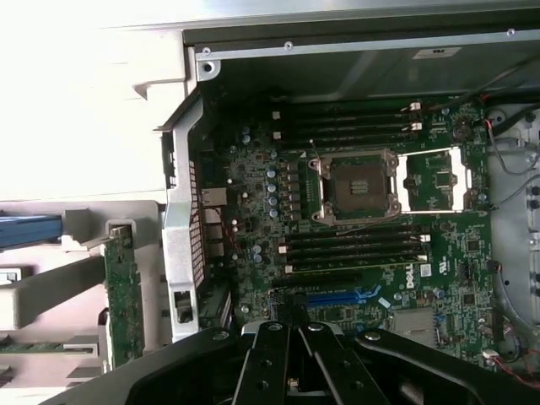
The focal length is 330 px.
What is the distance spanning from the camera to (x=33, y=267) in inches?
14.36

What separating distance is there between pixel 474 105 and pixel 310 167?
18.9cm

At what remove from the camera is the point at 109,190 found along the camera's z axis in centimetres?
36.9

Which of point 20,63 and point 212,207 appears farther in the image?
point 20,63

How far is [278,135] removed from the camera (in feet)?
1.083

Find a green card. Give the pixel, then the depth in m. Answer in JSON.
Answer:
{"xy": [124, 295], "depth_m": 0.314}

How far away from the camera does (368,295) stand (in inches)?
13.52

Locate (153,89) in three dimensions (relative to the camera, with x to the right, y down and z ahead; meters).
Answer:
(-0.070, -0.072, 0.202)

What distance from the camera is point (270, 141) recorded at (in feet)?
1.140

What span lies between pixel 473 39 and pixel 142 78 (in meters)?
0.213

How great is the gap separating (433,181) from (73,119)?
399 millimetres

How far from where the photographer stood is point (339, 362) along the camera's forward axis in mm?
87

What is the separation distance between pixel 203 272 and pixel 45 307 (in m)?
0.129

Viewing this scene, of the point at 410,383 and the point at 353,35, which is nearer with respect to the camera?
the point at 410,383

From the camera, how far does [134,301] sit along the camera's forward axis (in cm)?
33.5

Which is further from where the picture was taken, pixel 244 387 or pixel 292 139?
pixel 292 139

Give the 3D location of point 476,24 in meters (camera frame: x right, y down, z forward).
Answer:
(0.133, -0.117, 0.211)

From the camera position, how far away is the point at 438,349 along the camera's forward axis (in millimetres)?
359
